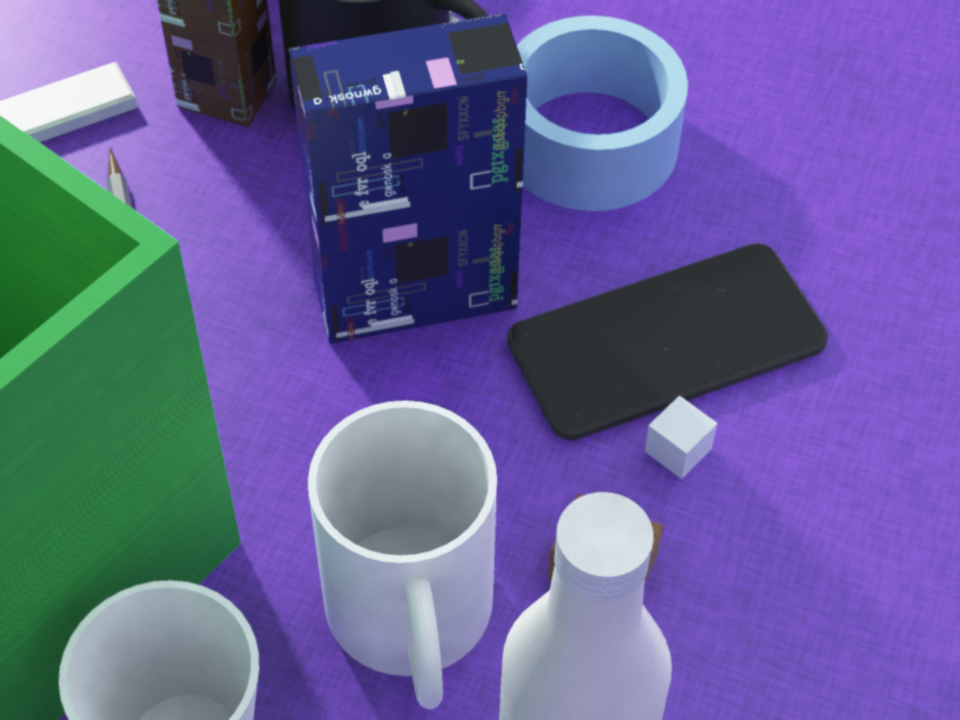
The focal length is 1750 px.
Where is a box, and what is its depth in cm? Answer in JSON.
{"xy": [413, 174], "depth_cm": 77.9}
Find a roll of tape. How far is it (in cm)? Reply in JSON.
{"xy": [615, 73], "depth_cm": 95.3}
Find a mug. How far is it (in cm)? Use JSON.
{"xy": [403, 508], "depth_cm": 79.1}
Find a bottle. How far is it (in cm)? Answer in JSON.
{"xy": [590, 625], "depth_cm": 56.2}
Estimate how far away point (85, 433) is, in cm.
64.4
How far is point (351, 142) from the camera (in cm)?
75.3
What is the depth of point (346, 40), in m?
0.756
